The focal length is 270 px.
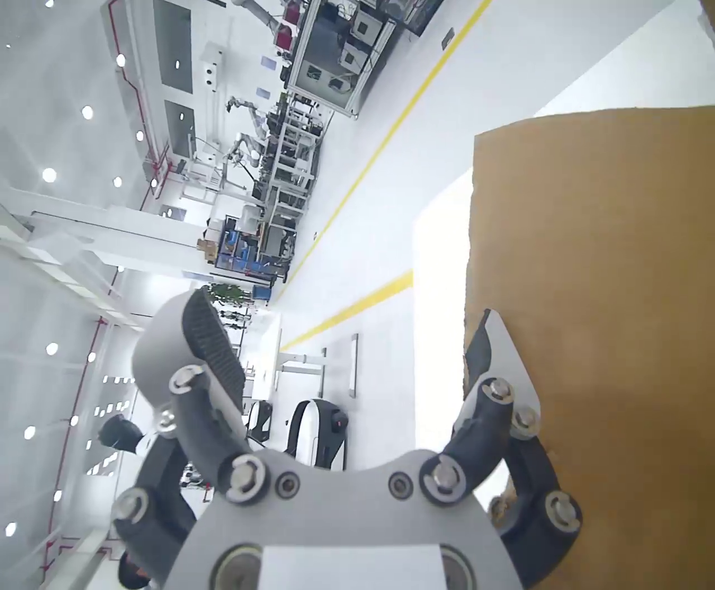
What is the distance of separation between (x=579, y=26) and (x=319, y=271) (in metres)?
2.898

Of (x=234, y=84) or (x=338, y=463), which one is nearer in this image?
(x=338, y=463)

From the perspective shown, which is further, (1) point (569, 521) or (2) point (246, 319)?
(2) point (246, 319)

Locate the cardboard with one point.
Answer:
[593, 251]

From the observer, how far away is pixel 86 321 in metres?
6.255

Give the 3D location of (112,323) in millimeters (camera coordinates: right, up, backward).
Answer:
(-6083, -652, -6573)

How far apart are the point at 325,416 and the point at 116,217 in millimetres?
6895

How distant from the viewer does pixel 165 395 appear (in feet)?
0.270

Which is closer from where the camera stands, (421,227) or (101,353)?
(421,227)

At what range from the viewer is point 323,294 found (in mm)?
3086

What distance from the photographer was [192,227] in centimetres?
635.9

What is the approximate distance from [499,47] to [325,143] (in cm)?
389.3

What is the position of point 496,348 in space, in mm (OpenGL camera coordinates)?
(54, -18, -97)

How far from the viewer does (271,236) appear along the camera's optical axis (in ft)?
17.818

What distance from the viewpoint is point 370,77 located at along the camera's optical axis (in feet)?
9.956

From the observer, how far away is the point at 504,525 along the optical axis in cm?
6.7

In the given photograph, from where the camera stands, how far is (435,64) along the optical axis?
179.7 cm

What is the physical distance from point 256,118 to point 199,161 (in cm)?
169.1
